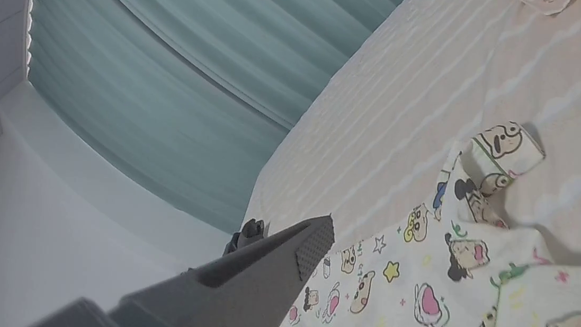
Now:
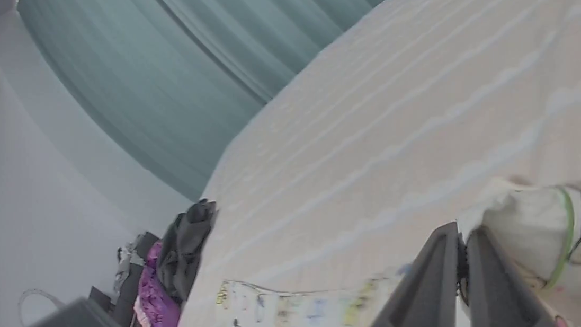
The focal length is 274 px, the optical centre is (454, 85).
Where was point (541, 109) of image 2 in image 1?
[483, 101]
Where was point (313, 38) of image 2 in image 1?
[322, 67]
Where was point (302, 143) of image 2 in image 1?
[336, 154]
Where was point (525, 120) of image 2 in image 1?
[476, 109]
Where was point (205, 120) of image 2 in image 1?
[233, 156]
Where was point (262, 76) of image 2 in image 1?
[282, 107]
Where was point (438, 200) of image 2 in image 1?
[433, 163]
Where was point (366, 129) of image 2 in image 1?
[385, 132]
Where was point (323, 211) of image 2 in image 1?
[364, 191]
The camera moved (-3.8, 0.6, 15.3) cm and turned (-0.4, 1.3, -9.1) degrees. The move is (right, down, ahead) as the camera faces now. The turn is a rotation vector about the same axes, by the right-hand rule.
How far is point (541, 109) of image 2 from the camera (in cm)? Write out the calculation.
Same point in image 1: (483, 101)
Lens distortion: small
With the camera's turn undone = (483, 101) rotated by (0.4, -1.3, 9.1) degrees = (474, 103)
Parallax in x = 474 − 541 = -67 px
Pixels from centre = 474 − 454 = 20 px
Depth = (focal length × move right − pixels from centre × move ahead) / parallax = (274 × (-3.8) − 20 × 15.3) / (-67) = (-1041.2 − 306) / (-67) = -1347.2 / (-67) = 20.1 cm
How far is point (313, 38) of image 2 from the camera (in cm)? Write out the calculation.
Same point in image 1: (322, 67)
Lens distortion: too large to triangulate
Estimated depth ≈ 133.2 cm
